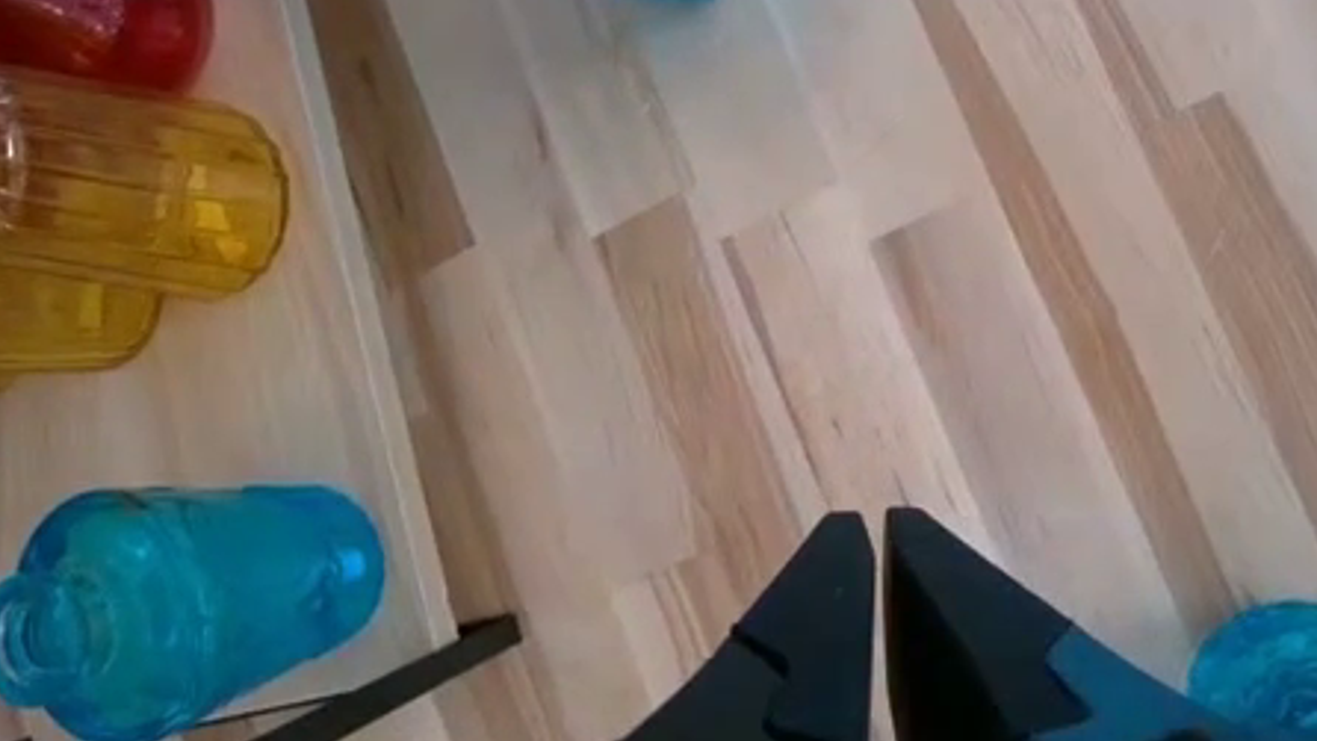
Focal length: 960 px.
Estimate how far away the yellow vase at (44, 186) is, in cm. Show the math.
Physical size: about 5.3 cm
Opposite edges: (31, 266), (63, 77)
Size in the image = sqrt((63 - 31)^2 + (266 - 77)^2) = 192 px
Distance from the camera = focal length * physical size / size in the image = 960 * 5.3 / 192 = 26.5 cm
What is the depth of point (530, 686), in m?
0.359
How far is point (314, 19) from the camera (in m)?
0.379
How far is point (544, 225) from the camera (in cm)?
35.1
